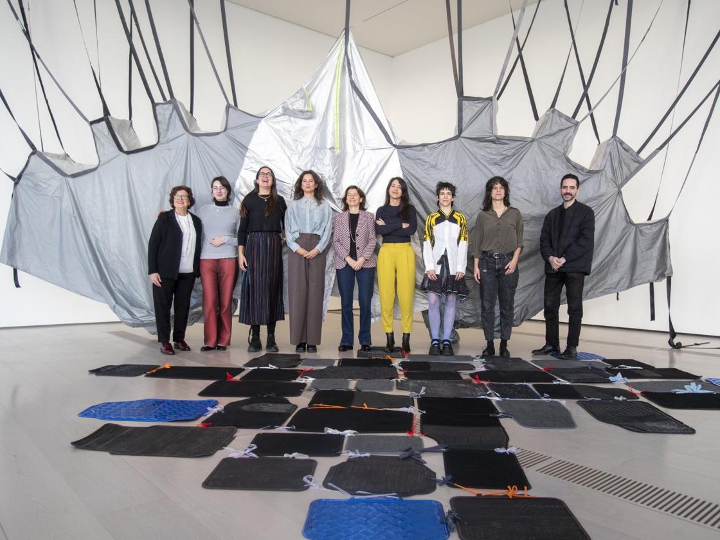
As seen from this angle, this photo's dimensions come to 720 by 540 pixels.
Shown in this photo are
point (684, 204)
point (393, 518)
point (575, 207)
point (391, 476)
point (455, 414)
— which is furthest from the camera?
point (684, 204)

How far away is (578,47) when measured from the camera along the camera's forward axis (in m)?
5.72

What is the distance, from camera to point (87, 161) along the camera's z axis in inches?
209

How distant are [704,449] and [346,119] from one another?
3.36m

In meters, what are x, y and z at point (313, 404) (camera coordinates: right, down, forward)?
(-0.24, 0.68, 2.40)

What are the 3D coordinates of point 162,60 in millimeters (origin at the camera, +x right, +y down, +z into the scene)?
(-1640, -1741, 3940)

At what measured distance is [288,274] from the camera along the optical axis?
12.9 ft

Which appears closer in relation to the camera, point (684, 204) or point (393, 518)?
point (393, 518)

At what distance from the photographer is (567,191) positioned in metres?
3.73

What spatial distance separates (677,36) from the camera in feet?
16.3

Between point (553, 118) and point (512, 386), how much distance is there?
7.99 feet

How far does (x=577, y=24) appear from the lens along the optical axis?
5.38 m

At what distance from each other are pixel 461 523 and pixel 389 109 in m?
7.60

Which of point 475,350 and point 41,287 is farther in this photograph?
point 41,287

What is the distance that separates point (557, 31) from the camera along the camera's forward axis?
5.94m

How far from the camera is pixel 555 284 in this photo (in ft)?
12.5

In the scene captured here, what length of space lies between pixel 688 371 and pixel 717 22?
3.65 meters

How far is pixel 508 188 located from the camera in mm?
3950

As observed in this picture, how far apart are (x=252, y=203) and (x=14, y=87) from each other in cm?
307

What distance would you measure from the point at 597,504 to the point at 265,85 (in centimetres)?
635

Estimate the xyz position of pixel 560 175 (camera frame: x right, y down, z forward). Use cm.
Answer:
(170, -80, 403)

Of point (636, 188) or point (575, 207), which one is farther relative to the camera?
point (636, 188)

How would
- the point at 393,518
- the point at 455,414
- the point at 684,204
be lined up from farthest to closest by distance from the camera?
1. the point at 684,204
2. the point at 455,414
3. the point at 393,518
